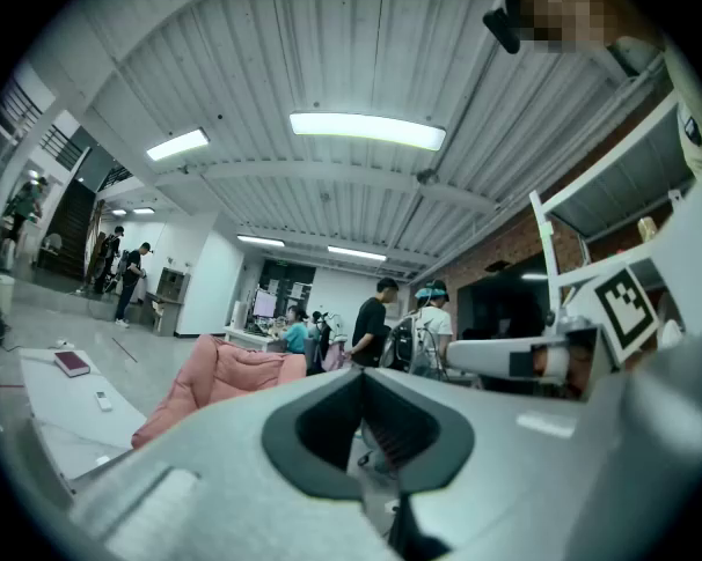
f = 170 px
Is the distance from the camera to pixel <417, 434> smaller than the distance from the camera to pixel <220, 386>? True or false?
true
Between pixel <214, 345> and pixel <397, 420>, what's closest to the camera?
pixel <397, 420>
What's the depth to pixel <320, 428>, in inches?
2.8 in
